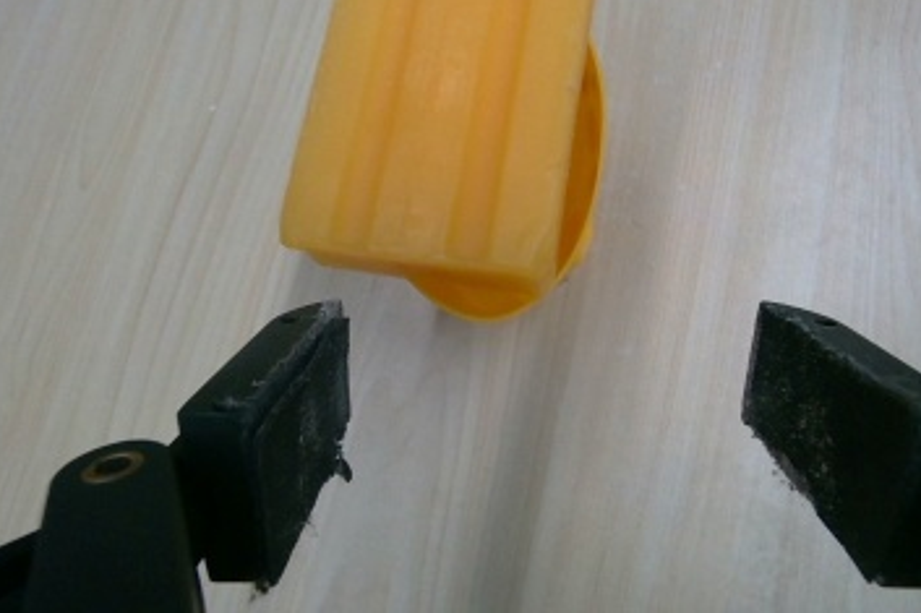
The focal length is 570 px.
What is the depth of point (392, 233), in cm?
13.9
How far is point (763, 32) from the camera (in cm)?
22.5
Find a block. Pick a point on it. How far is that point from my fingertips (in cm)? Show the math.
Where the fingertips would meet: at (546, 337), depth ≈ 11.4 cm
Block: at (450, 123), depth ≈ 14.2 cm
Forward = object depth - fingertip depth = 14.2 - 11.4 = 2.8 cm
Right of the fingertips ≈ -2.2 cm
Down from the fingertips ≈ -5.2 cm
Straight-line distance = sqrt(forward^2 + right^2 + down^2) = sqrt(2.8^2 + (-2.2)^2 + (-5.2)^2) = 6.3 cm
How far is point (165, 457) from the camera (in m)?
0.064
